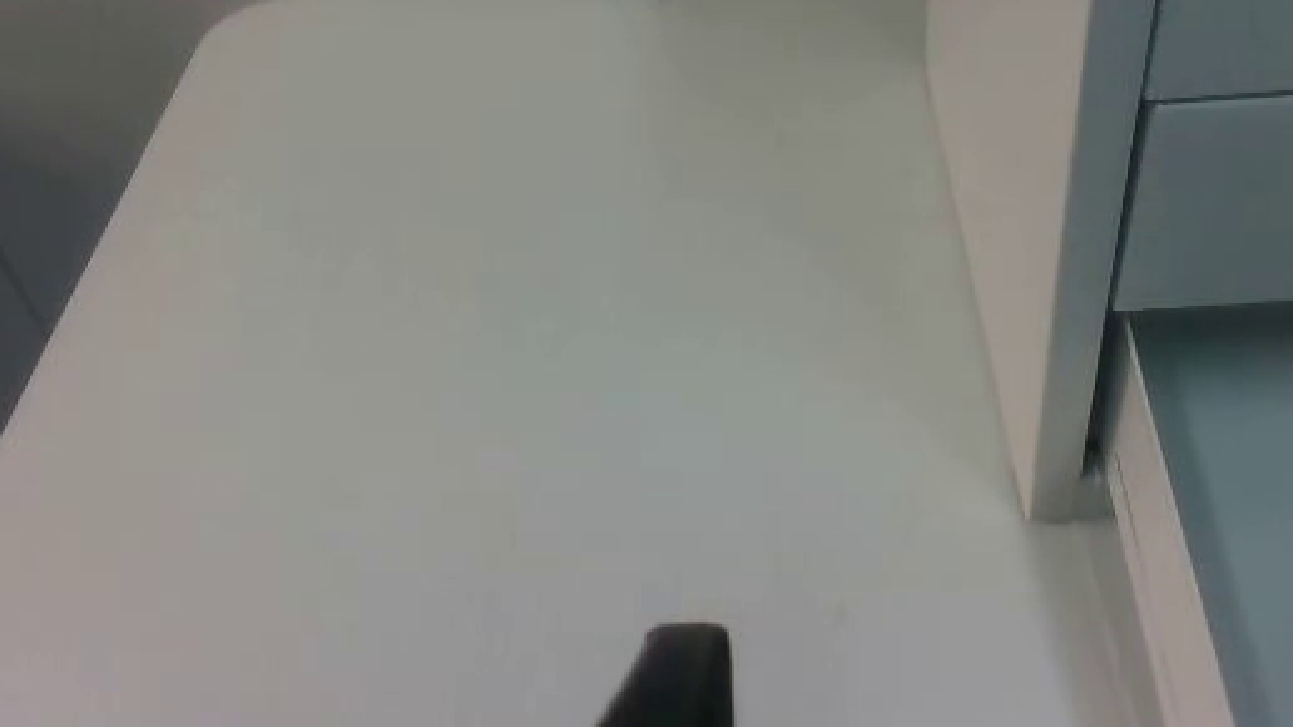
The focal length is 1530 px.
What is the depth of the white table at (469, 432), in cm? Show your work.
True size ≈ 35.3 cm
Edge pixels: (8, 432), (998, 432)
Size in pixels = 998 - 8 = 990 px
Depth = focal length · true size / size in pixels = 1530 · 35.3 / 990 = 54.6 cm
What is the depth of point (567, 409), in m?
0.554
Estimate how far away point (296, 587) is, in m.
0.502
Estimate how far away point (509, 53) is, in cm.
71.7
